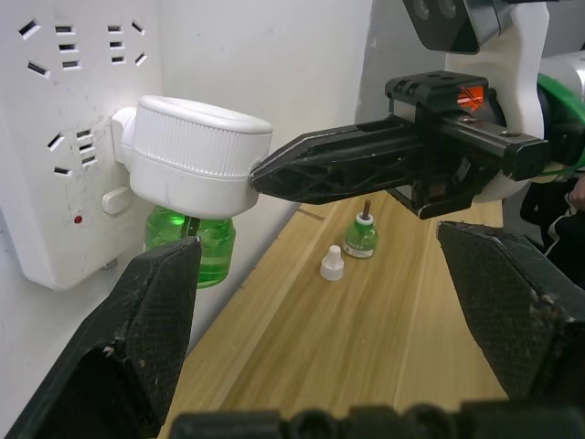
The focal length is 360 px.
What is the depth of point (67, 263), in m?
0.170
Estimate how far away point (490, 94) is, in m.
0.150
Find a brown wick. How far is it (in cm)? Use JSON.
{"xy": [364, 212], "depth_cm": 44.6}
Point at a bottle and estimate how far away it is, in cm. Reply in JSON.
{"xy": [360, 242], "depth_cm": 45.4}
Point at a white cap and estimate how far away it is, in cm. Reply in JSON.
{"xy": [332, 265], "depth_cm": 42.5}
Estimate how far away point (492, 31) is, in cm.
12.8
